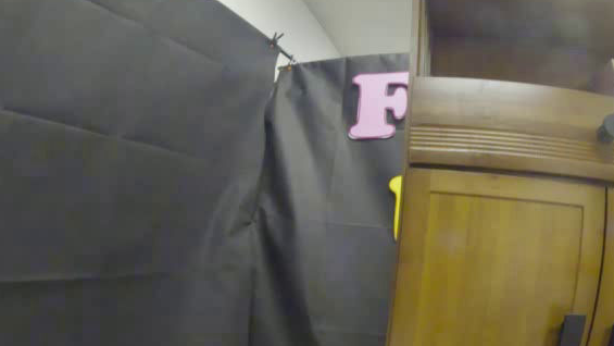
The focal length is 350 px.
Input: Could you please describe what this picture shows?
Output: The picture shows a wooden cabinet with a drawer and dark hardware on the right, in front of black sheets hung as a backdrop with a pink letter F and a partly hidden yellow shape on them.
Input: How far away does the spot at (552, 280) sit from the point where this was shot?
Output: 28.3 cm.
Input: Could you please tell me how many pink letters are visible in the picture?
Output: There is one pink letter visible.
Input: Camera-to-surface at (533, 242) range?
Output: 30.2 cm.
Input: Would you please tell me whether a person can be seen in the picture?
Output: No, there is no person to be seen in the picture.
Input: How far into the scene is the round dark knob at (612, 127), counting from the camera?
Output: 28.1 cm.
